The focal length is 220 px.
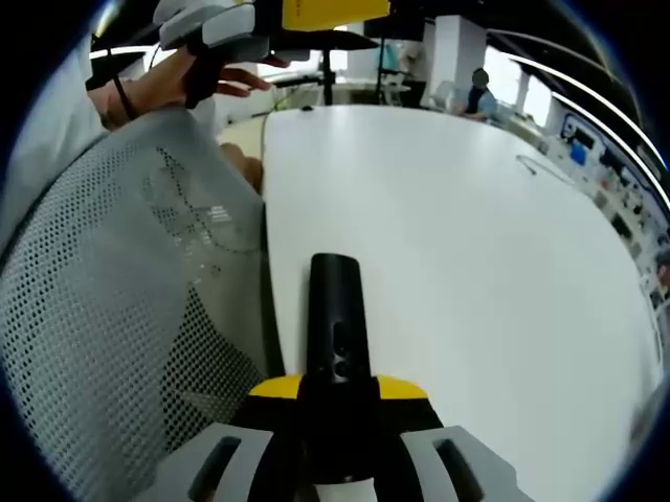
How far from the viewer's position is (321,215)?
21.7 centimetres

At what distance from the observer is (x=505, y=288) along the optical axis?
0.534ft

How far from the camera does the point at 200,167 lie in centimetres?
16.0

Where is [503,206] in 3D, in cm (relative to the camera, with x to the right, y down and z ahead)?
(24.1, -9.2, 24.5)

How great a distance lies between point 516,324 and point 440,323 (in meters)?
0.080

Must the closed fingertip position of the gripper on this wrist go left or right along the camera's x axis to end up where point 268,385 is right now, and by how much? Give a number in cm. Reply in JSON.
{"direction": "left", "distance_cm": 4.2}

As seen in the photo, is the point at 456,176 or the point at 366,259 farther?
the point at 456,176

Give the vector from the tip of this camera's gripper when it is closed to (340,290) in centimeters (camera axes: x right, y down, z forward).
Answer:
(-0.9, -4.3, 0.5)

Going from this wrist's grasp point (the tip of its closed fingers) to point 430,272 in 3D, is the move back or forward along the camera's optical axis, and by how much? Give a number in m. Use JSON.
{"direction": "forward", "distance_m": 0.047}

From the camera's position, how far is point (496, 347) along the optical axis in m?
0.130

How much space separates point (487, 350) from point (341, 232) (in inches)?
6.33

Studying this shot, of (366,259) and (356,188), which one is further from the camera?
(356,188)

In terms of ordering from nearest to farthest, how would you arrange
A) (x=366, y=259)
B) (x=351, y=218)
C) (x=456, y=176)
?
1. (x=366, y=259)
2. (x=351, y=218)
3. (x=456, y=176)

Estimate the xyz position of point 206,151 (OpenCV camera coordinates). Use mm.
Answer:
(-123, -113, 162)

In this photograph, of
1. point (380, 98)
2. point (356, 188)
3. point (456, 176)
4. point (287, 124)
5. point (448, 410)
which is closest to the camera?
point (448, 410)

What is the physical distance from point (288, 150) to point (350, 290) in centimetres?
30.5

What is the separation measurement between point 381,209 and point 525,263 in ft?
0.582

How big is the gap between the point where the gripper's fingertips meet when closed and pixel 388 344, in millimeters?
26

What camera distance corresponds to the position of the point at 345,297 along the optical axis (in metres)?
0.130

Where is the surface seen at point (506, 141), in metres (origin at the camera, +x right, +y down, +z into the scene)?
(0.627, -0.475, 0.533)

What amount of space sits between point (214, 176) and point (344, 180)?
15.5cm

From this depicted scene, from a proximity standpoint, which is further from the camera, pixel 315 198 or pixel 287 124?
pixel 287 124

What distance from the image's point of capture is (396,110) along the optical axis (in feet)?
1.912

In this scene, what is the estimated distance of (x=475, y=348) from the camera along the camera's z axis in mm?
132

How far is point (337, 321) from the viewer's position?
121 millimetres

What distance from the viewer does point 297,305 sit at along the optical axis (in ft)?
0.514

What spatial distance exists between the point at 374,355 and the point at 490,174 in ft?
1.287
